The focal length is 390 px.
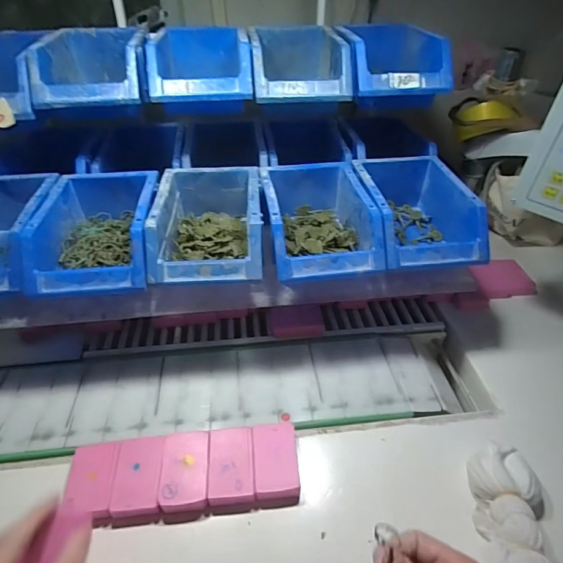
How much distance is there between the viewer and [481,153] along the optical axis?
648 mm

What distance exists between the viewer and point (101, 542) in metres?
0.350

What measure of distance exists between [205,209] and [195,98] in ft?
0.470

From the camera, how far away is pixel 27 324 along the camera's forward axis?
424 mm

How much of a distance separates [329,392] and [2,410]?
0.375 meters

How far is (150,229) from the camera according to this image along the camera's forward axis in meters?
0.415

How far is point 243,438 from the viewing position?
1.351 feet

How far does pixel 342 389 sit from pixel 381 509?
0.434 ft

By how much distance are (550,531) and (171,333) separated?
0.473 metres

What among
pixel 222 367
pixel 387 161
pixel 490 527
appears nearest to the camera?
pixel 490 527

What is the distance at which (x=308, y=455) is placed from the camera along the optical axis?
421mm

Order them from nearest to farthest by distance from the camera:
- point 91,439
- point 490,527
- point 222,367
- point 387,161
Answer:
point 490,527 → point 91,439 → point 222,367 → point 387,161

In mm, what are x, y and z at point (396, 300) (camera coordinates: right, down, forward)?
(176, 30, 601)

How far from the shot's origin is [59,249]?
45.8 centimetres

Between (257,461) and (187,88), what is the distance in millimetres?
429

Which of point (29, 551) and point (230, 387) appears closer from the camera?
point (29, 551)

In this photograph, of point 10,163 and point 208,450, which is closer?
point 208,450

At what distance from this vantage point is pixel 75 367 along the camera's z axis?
0.497 meters

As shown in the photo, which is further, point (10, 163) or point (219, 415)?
point (10, 163)

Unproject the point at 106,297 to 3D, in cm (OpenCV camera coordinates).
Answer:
(-19.3, 1.7, 43.3)

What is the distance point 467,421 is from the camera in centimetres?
45.3

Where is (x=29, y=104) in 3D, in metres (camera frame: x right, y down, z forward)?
(-0.292, -0.205, 0.455)

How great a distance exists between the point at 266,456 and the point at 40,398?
0.903 feet
